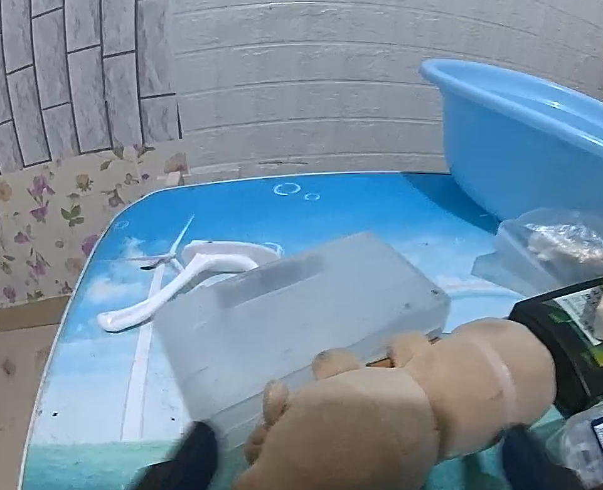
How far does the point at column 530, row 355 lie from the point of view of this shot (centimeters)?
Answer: Maybe 10.7 cm.
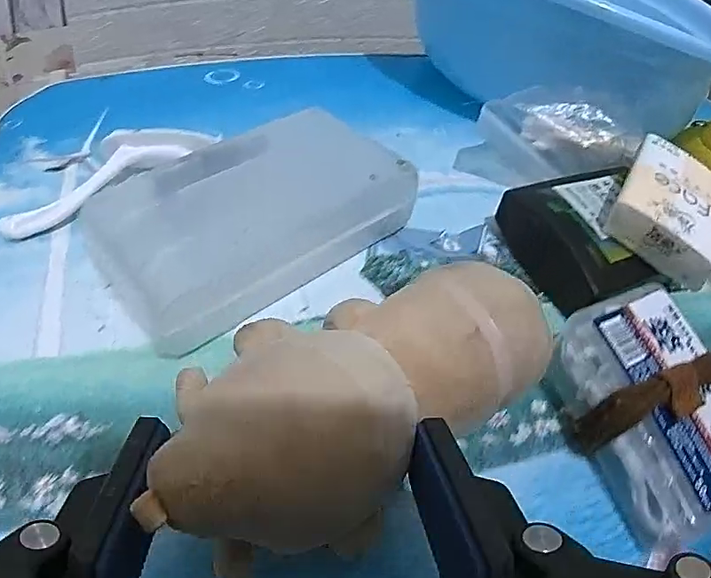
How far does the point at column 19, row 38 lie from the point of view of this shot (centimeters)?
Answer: Maybe 58.7 cm.
